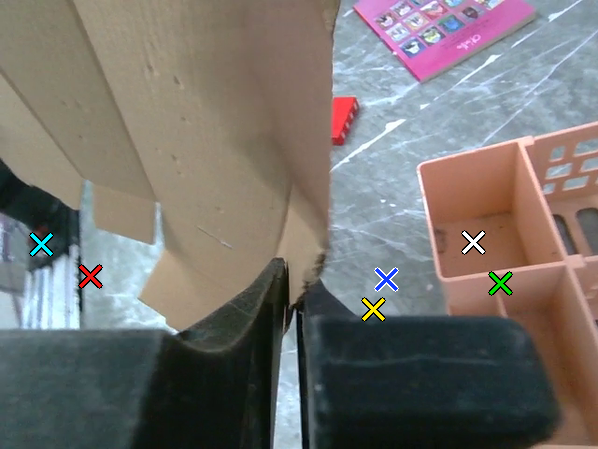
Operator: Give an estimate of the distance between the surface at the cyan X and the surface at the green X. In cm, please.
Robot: 59.0 centimeters
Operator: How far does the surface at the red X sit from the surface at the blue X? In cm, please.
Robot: 37.9 centimeters
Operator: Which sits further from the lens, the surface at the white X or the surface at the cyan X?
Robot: the surface at the cyan X
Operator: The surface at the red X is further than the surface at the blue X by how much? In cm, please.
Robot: 15.8 centimeters
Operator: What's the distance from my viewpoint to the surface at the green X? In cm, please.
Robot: 20.3 centimeters
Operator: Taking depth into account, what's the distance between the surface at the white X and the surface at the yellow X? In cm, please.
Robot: 9.6 centimeters
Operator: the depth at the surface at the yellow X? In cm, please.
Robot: 30.0 centimeters
